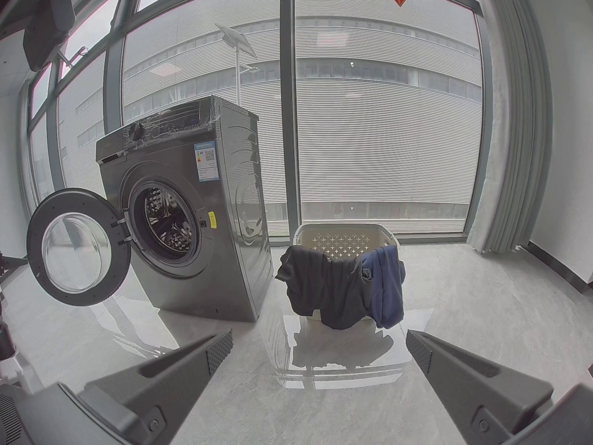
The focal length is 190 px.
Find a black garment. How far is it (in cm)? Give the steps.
Position in the image: (324, 284)
Opposite edges: (276, 278), (370, 298)
Size in the image = √((370 − 276)² + (298 − 278)²) = 96 px
Physical size ≈ 31.1 cm
Depth = focal length × physical size ÷ size in the image = 190 × 31.1 ÷ 96 = 61.6 cm
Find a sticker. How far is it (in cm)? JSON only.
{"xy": [205, 152], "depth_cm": 45.2}
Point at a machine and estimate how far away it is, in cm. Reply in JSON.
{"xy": [208, 266], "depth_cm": 61.8}
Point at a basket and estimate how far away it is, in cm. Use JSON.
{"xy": [334, 239], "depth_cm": 85.4}
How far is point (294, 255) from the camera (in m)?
0.61
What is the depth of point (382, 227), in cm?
78.8
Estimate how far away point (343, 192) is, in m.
1.30
